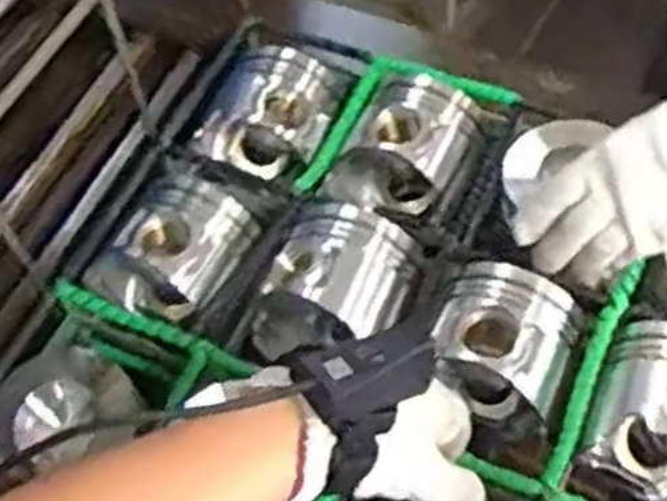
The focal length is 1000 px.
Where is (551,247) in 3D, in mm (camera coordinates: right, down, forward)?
(160, -2, 734)

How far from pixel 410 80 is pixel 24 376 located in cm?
39.2

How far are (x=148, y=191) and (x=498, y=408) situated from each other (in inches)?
12.72

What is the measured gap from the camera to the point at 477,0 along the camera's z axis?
1289 mm

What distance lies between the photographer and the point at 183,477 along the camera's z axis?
0.46 m

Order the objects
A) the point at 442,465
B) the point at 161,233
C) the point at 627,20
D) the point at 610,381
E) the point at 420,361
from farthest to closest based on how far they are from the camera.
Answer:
the point at 627,20 → the point at 161,233 → the point at 610,381 → the point at 442,465 → the point at 420,361

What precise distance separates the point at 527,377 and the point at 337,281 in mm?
154

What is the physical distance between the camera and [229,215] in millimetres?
814

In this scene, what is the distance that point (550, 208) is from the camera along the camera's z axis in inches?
28.56

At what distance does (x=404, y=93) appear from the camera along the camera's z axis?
2.746ft

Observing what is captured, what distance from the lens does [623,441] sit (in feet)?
2.32

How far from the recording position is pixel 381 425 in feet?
1.62

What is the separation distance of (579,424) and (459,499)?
0.15 meters

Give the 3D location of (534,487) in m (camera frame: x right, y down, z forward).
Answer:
(0.131, 0.154, 0.657)

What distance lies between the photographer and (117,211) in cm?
82.5

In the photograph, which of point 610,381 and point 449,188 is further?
point 449,188

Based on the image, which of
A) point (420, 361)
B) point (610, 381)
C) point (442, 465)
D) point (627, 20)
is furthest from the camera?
point (627, 20)

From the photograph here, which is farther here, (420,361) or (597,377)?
(597,377)

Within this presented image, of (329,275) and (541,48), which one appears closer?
(329,275)

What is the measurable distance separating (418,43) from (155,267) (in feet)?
1.50

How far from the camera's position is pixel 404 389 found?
489 millimetres

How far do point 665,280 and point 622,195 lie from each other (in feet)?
0.29

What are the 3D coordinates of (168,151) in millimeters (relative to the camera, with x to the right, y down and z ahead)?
(-138, -83, 838)
